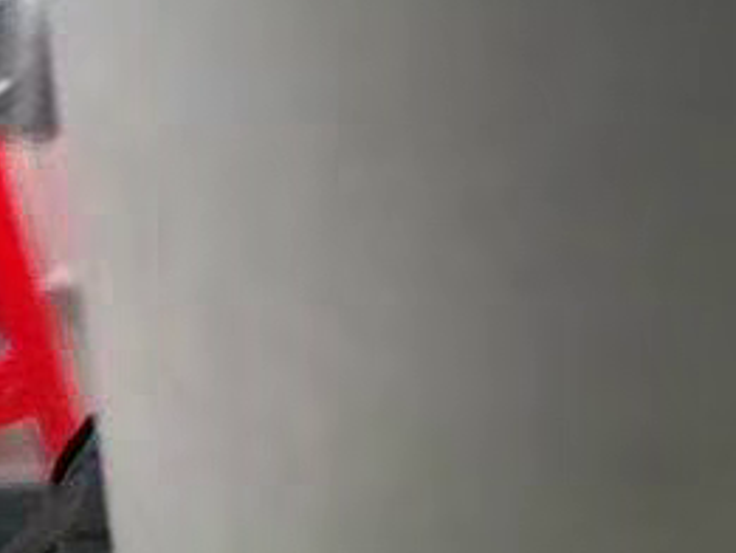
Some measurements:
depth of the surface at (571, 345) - 0.046 m.
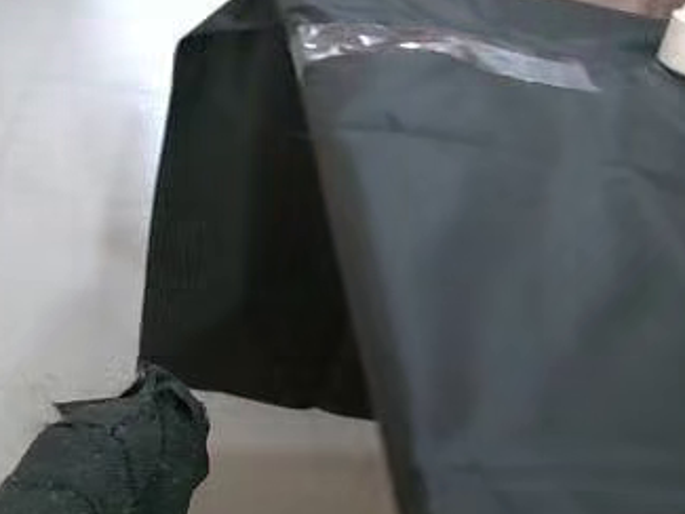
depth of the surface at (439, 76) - 0.463 m.
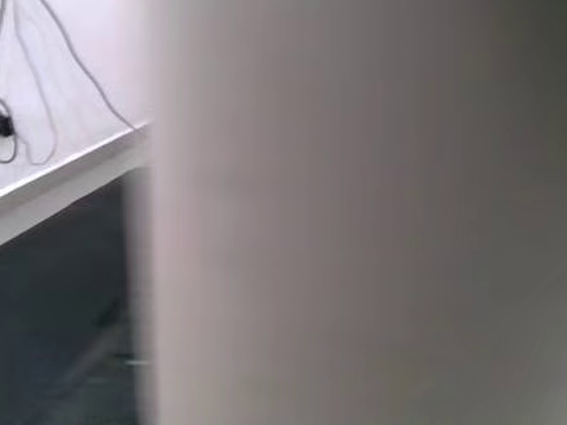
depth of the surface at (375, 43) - 0.035 m.
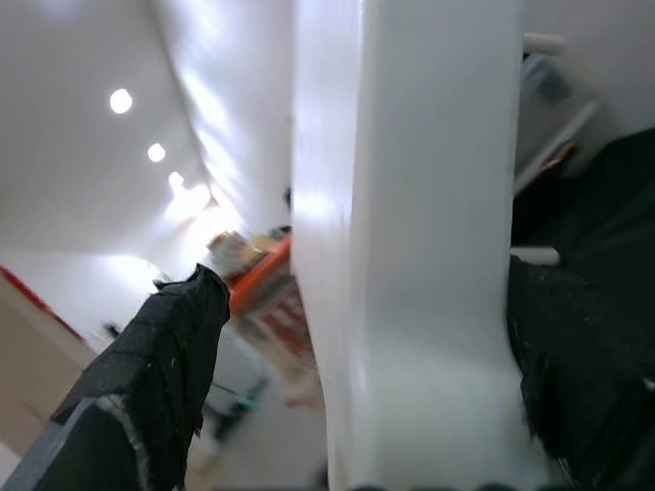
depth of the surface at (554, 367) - 0.068 m.
